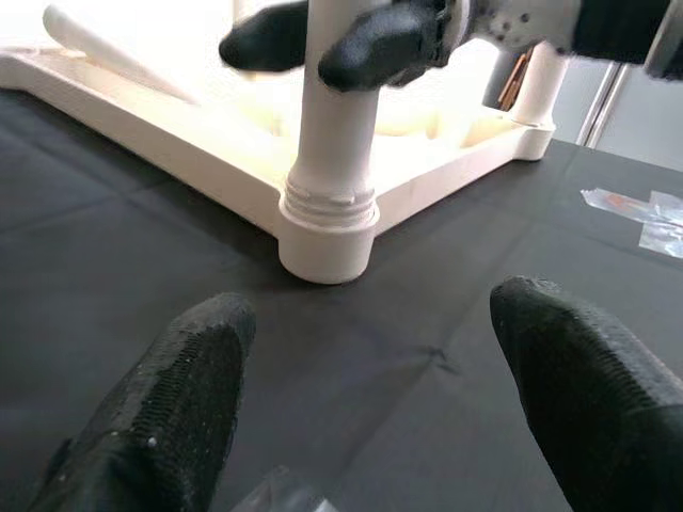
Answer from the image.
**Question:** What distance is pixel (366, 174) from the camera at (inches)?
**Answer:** 7.9 in

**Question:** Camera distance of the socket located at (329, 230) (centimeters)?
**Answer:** 20.2 cm

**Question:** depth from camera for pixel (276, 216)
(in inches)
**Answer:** 9.4 in

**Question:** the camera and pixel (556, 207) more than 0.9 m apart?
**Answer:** No

